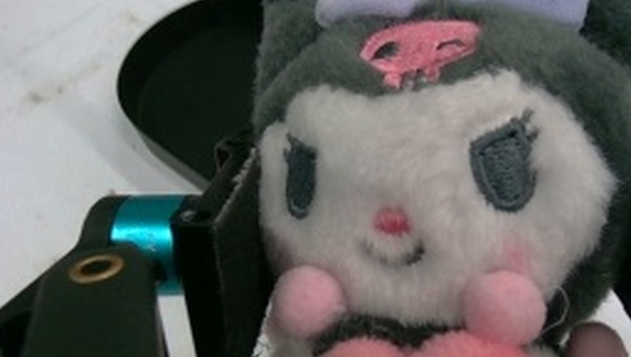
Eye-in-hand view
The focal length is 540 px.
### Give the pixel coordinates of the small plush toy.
(425,203)

